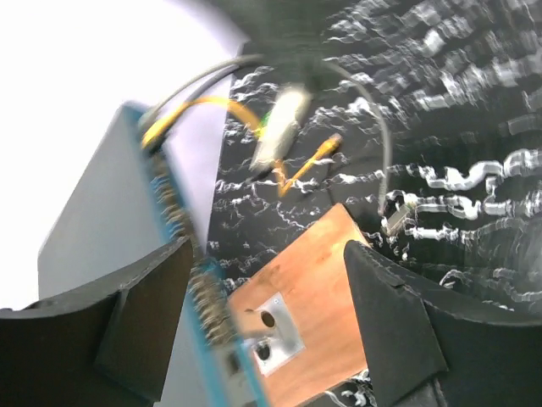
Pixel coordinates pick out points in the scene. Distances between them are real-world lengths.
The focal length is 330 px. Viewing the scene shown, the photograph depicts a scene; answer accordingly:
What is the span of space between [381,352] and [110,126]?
1.273ft

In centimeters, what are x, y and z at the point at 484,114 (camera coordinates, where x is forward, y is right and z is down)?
(42.2, 27.5, -12.0)

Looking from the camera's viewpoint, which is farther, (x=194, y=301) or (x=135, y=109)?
(x=135, y=109)

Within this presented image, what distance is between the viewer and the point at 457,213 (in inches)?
16.50

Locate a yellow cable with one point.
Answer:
[212, 101]

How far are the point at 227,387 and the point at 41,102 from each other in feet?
1.75

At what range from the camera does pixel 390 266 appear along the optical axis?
0.11 metres

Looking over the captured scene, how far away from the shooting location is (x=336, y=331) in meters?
0.48

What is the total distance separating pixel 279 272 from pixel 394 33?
44.2 cm

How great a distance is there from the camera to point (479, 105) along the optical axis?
42.8cm

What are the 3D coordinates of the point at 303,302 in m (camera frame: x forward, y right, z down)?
(0.530, 0.050, 0.153)

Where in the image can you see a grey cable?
(386,153)

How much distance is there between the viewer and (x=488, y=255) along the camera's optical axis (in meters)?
0.39

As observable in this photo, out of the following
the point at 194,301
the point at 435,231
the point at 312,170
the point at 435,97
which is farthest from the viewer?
the point at 312,170

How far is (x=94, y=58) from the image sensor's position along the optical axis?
580 millimetres

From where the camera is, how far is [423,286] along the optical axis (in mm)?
93

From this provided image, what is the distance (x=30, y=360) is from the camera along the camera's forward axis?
54 mm

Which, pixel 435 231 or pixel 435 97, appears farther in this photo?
pixel 435 97

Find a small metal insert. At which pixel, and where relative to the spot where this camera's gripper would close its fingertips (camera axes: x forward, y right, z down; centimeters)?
[279,326], offset (39.6, 1.5, 17.9)
